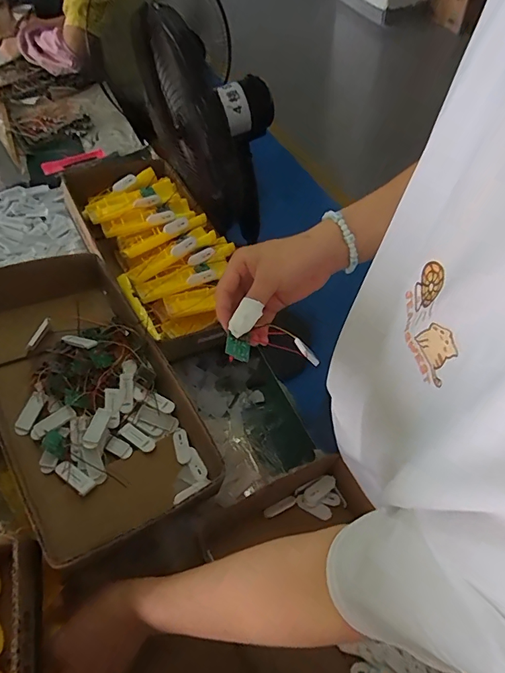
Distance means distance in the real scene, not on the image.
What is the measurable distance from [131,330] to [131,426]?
147 mm

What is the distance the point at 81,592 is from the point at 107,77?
145.1 centimetres

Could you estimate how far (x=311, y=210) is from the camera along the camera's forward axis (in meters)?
1.889

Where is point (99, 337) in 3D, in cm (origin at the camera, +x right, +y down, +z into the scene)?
(-23.3, 0.2, 65.8)

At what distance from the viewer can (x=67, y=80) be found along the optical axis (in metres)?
1.397

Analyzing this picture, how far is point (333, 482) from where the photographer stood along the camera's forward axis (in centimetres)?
59.6

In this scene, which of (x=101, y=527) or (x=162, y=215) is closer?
(x=101, y=527)

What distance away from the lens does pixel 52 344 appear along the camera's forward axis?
644 millimetres

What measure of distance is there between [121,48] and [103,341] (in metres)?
1.198

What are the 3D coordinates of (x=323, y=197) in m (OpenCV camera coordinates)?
(0.307, -0.603, 1.864)

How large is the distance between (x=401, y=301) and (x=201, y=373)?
1.621 ft

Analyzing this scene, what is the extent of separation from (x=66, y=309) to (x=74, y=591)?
0.394 m

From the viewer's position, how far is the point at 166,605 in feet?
1.302

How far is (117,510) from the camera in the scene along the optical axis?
1.732 ft

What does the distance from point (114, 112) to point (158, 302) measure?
89.1 centimetres

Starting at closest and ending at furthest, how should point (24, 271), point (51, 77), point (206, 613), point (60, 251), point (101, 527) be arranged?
1. point (206, 613)
2. point (101, 527)
3. point (24, 271)
4. point (60, 251)
5. point (51, 77)

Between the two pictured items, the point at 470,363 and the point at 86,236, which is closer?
the point at 470,363

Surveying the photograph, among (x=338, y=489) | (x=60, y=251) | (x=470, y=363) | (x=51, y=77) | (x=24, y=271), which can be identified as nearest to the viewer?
(x=470, y=363)

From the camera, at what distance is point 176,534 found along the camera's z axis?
58.0 centimetres

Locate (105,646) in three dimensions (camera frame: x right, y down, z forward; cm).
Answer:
(-14.9, 31.5, 43.7)

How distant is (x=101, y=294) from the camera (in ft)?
2.315

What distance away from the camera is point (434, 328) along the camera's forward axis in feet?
0.730
